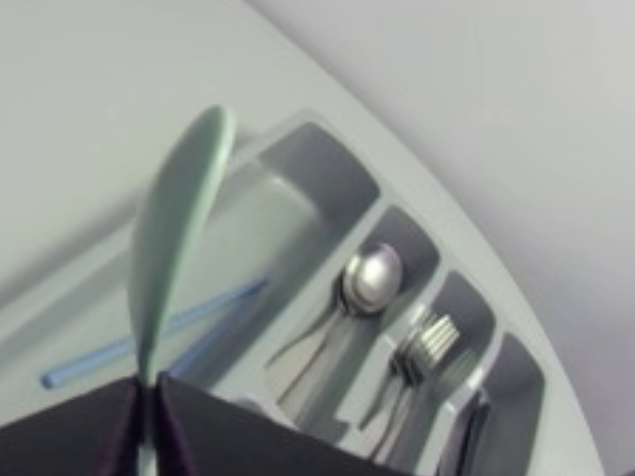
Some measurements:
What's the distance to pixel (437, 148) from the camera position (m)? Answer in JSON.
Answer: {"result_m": 0.737}
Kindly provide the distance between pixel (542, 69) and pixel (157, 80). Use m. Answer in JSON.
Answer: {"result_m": 0.421}
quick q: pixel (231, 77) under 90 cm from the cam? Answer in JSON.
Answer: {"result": true}
